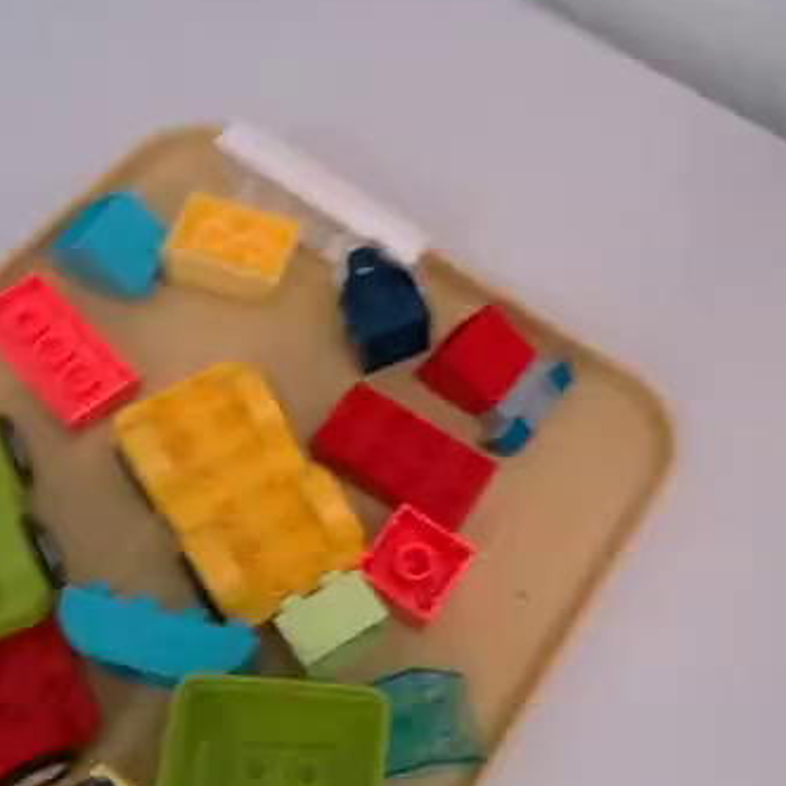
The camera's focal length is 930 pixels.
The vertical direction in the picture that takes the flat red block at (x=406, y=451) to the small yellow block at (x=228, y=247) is up.
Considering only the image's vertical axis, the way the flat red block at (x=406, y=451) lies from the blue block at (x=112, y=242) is down.
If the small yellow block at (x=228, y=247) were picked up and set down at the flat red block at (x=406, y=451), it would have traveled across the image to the right.
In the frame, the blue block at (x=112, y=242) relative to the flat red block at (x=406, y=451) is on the left.
